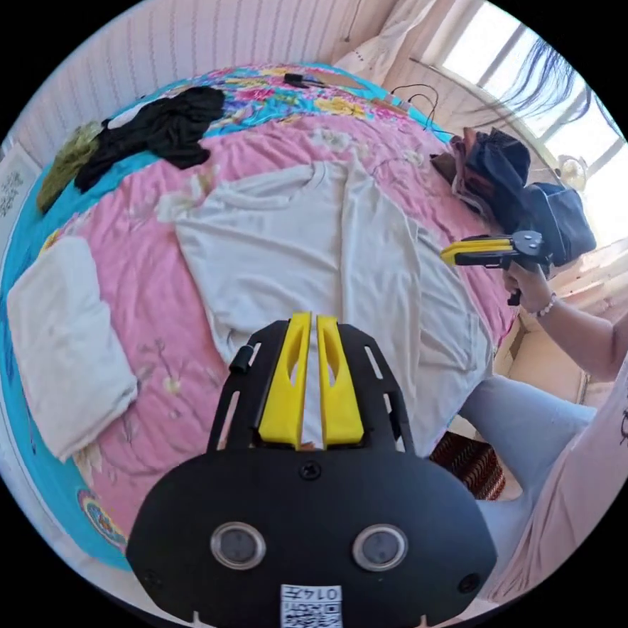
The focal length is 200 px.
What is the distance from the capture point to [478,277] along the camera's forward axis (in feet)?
1.160

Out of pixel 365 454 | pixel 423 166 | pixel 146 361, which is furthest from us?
pixel 423 166

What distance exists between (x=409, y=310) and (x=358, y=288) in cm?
9.1

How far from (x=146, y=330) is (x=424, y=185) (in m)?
0.664

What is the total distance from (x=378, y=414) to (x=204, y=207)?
0.379 metres

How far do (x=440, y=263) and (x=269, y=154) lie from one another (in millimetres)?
415

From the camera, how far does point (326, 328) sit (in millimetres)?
109

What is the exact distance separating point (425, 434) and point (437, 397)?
0.223 feet

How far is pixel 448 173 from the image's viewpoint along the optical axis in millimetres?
439

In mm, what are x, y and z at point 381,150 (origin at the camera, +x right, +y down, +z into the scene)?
(177, -433, 405)

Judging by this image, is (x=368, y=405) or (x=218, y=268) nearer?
(x=368, y=405)

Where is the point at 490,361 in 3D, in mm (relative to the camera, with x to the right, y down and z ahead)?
(396, 109, 333)

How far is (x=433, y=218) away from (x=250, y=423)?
0.505m

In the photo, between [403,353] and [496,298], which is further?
[496,298]

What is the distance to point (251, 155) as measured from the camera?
32.5cm

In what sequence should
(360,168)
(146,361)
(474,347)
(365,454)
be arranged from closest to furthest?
1. (365,454)
2. (146,361)
3. (474,347)
4. (360,168)

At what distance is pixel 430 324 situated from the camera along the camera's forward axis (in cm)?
30.2

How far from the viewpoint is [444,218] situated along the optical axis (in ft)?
1.270

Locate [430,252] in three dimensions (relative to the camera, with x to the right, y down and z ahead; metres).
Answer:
(0.227, -0.121, 0.341)

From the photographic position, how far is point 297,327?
0.354 feet

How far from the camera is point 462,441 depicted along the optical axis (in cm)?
41.3

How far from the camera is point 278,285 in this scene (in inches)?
11.16
